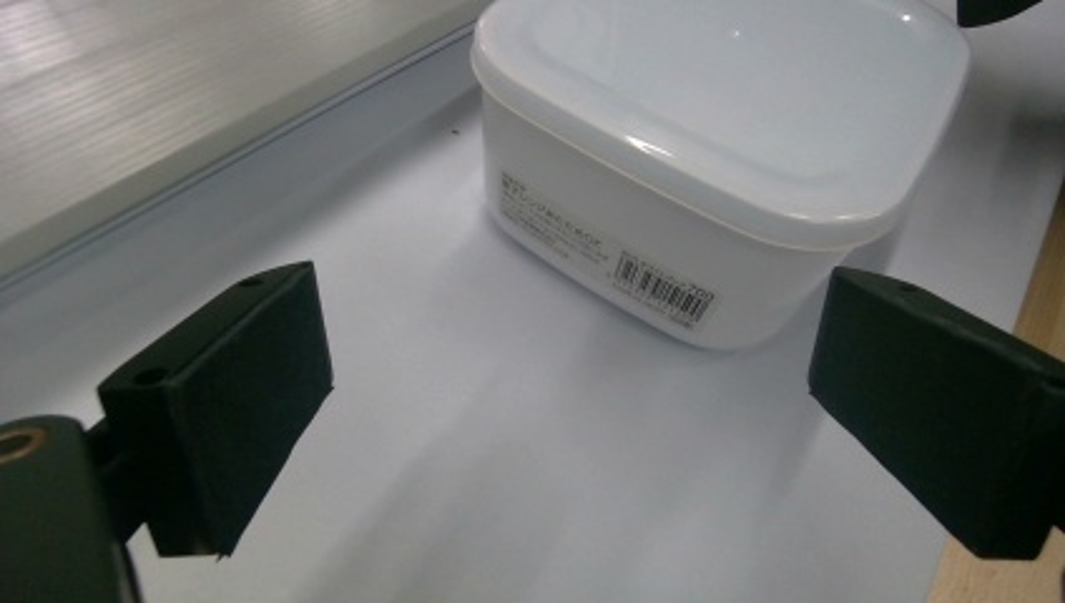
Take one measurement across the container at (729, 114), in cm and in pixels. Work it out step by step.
Actual size: about 11.0 cm
Opposite edges: (486, 175), (918, 175)
Apparent size = 918 - 486 = 432 px
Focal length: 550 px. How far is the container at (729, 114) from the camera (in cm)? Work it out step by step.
Depth = focal length * actual size / apparent size = 550 * 11.0 / 432 = 14.0 cm
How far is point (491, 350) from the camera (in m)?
0.158
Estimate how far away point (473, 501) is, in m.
0.133
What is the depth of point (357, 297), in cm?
16.5
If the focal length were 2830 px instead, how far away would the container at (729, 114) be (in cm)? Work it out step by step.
Depth = focal length * actual size / apparent size = 2830 * 11.0 / 432 = 72.1 cm
